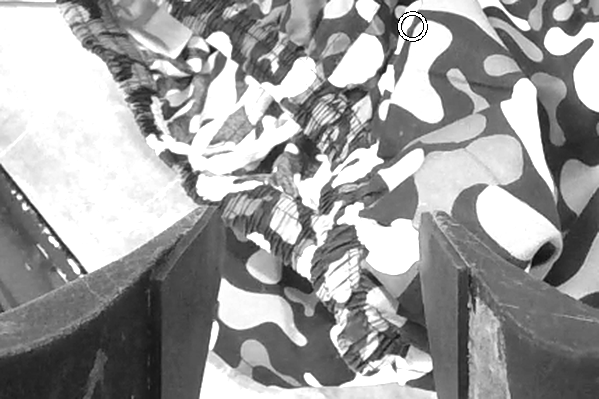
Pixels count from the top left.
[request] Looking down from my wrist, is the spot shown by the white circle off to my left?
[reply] no
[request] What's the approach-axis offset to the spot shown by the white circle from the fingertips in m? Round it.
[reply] Around 0.12 metres forward.
